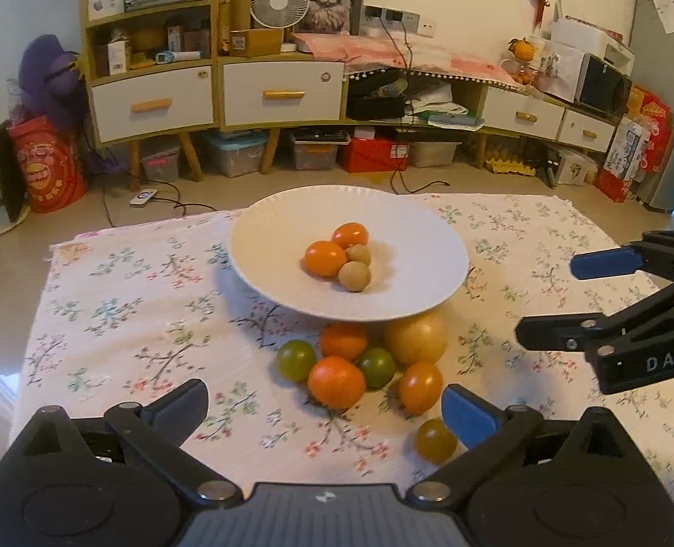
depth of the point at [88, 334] Around 9.8 inches
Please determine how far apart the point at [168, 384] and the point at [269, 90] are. Around 37.9 inches
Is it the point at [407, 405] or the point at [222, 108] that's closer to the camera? The point at [407, 405]
